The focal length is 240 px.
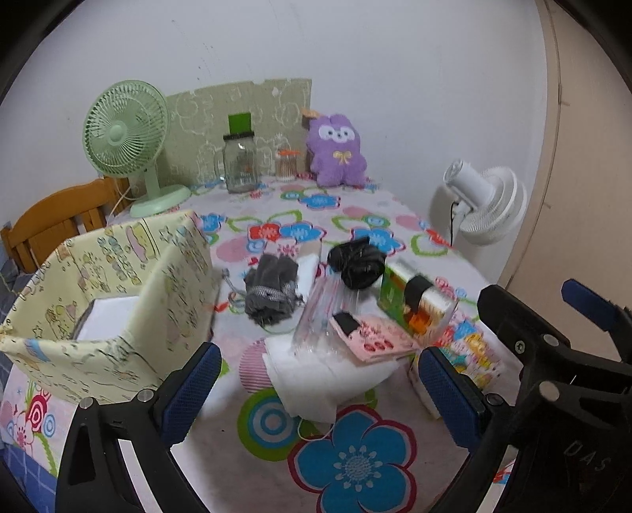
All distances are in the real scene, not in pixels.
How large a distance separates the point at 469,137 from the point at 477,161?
0.107 m

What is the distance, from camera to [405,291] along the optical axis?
0.196 meters

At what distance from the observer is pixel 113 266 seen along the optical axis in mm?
193

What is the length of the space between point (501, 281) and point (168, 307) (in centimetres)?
145.5

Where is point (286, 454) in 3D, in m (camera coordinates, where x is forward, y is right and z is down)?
(0.128, -0.021, 0.118)

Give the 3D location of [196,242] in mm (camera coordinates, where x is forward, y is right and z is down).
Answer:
(189, -104, -29)

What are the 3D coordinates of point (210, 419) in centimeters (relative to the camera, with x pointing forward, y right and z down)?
(14.2, -7.9, 10.5)

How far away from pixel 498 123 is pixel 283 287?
102.0 centimetres

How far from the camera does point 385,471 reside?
0.116 metres

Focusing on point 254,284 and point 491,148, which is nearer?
point 254,284

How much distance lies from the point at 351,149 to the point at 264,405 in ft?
1.809

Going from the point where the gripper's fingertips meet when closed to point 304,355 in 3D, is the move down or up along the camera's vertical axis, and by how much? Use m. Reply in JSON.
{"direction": "down", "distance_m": 0.022}

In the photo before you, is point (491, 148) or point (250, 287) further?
point (491, 148)

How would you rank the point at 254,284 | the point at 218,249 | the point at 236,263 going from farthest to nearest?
the point at 218,249 > the point at 236,263 > the point at 254,284

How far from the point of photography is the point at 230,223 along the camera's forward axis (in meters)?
0.387

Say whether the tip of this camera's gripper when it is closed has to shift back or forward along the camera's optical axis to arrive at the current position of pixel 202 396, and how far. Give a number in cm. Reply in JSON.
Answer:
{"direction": "back", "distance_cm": 4.5}

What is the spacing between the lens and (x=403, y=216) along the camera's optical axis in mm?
420

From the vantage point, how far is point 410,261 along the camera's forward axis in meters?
0.305

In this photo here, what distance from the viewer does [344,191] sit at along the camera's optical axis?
52.1cm

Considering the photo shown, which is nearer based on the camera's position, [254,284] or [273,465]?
[273,465]

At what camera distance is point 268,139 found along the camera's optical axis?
57.6 cm

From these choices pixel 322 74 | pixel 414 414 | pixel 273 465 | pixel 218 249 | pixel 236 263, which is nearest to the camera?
pixel 273 465

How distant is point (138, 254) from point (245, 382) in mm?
164

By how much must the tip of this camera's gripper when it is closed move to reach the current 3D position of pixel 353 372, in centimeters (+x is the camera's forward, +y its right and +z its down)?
(2.4, 2.4, 3.1)

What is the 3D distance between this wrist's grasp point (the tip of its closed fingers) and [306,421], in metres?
0.070

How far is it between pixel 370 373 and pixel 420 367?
0.057 m

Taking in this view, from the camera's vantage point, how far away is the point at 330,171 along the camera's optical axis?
20.44 inches
